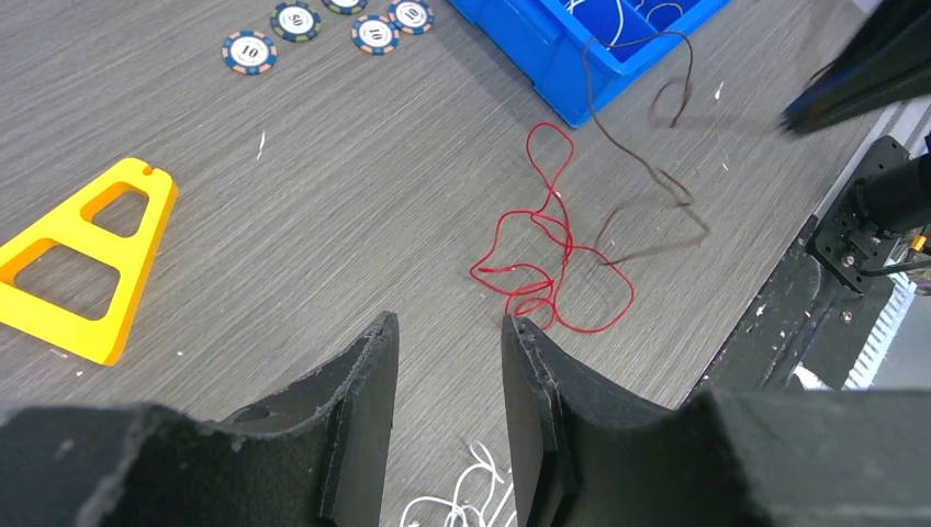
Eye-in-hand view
from the camera's view, the blue plastic bin seen at 541,35 is, relative to the yellow triangle, on the right.
The vertical direction in the picture that takes the blue plastic bin seen at 541,35 to the yellow triangle is down.
